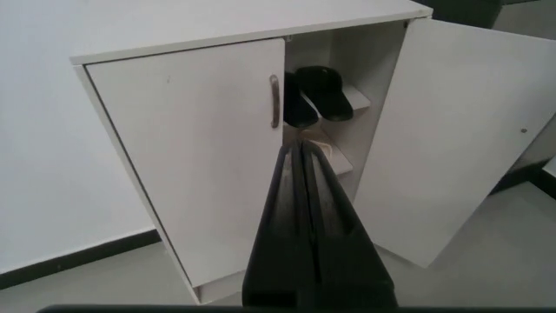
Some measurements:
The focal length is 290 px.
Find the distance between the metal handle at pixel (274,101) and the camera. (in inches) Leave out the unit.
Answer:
18.7
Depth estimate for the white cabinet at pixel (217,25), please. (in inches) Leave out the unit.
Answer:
16.2
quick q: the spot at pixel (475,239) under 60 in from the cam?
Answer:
Yes.
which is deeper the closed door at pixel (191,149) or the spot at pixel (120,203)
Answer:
spot at pixel (120,203)
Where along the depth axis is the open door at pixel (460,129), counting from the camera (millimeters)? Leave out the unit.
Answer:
571
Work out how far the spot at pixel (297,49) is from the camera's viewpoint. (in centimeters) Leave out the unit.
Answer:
79.7
